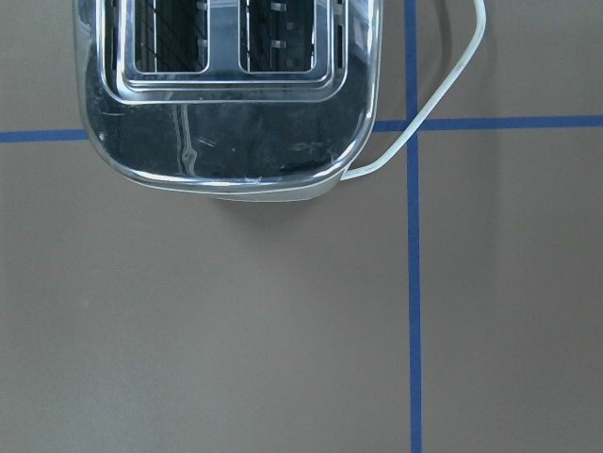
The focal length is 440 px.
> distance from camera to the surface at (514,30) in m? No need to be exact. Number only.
0.39
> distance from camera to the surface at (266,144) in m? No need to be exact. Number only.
0.21
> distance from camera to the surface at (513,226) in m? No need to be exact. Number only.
0.39
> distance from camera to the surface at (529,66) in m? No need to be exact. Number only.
0.39
